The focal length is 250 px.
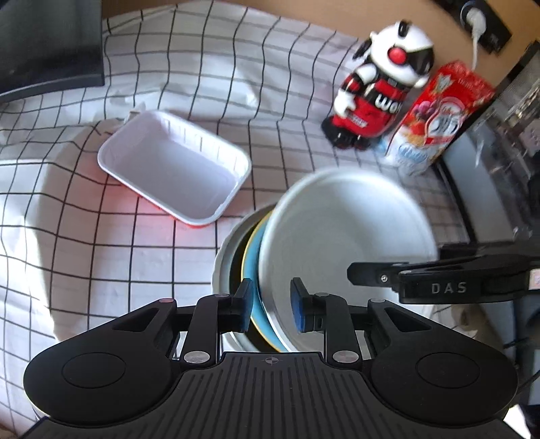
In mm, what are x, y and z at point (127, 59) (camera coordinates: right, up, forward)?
(-203, 229, 258)

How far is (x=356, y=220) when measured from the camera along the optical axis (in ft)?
0.60

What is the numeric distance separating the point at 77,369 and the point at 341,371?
0.07 meters

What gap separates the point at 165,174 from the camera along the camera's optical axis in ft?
0.96

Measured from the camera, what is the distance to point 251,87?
0.33m

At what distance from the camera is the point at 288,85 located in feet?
1.17

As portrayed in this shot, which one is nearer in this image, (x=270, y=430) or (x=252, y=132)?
(x=270, y=430)

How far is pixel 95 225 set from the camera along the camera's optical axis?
0.24 m

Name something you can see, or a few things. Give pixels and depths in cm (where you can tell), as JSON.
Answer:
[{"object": "blue plate", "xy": [251, 267]}, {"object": "pale outer bowl", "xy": [221, 267]}, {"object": "white bowl", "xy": [344, 236], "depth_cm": 18.3}, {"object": "checked cloth", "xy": [101, 253], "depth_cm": 22.9}, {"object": "white rectangular tray", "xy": [176, 169], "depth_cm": 29.9}]

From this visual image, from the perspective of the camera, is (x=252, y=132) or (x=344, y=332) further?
(x=252, y=132)

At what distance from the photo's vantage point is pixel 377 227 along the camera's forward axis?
18.1 centimetres

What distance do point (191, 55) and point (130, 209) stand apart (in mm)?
221

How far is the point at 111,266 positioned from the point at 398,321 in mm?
263

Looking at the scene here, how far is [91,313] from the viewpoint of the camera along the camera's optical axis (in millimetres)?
199

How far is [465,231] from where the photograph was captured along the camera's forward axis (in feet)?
1.32

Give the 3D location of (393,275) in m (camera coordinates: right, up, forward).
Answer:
(0.078, -0.034, 0.145)

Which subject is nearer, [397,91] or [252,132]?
[397,91]

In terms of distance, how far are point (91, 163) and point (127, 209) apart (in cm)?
8.0
